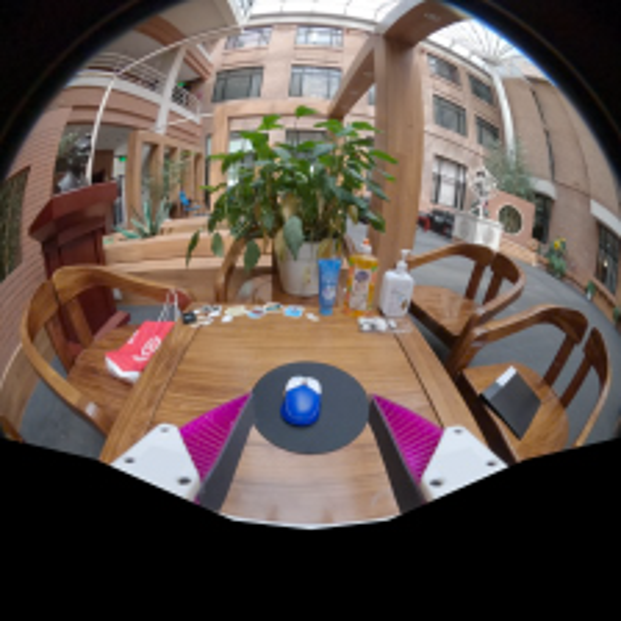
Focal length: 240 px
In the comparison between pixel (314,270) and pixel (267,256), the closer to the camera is pixel (314,270).
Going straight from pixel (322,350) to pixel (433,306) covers 87.8 centimetres.
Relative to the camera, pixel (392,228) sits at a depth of 161.5 centimetres.
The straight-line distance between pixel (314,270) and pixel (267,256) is 92.2 centimetres.
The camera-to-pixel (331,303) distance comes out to 68.0 centimetres.
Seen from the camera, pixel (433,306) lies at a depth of 116.2 centimetres.
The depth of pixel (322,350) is 54.8 centimetres.
